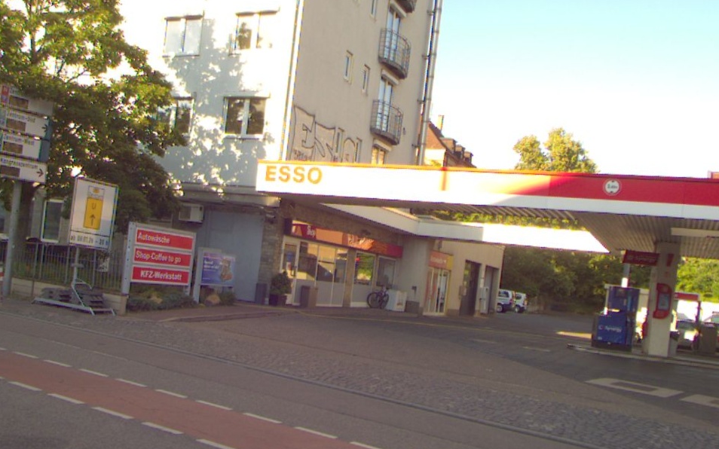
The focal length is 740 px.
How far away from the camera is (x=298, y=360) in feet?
44.7

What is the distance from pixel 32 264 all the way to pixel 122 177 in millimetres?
4128

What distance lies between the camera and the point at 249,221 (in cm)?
2433

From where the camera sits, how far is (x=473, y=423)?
1036 cm

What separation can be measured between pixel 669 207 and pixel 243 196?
12715 mm

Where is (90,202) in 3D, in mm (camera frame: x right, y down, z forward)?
(-6603, -531, 17725)

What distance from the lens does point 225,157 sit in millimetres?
25009

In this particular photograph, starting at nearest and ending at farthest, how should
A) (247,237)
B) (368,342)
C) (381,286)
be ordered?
(368,342) < (247,237) < (381,286)

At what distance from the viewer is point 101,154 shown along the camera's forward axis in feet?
70.5

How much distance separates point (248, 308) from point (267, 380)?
1089 centimetres

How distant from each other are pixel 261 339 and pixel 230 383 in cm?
637

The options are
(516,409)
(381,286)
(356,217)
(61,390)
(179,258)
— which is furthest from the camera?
(381,286)

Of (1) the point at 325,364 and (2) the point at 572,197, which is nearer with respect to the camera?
(1) the point at 325,364

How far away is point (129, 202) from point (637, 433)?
47.1ft

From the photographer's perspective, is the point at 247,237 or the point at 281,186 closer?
the point at 281,186

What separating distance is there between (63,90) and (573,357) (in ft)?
50.5

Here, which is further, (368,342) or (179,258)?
(179,258)

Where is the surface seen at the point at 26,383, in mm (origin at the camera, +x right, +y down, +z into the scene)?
(-3811, 1743, 8087)

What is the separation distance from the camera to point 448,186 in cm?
2029

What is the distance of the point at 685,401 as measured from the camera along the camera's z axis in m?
14.7

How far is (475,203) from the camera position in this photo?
20.0m

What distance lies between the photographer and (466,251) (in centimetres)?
4106

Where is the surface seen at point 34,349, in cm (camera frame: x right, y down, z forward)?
(-505, 185, 1099)
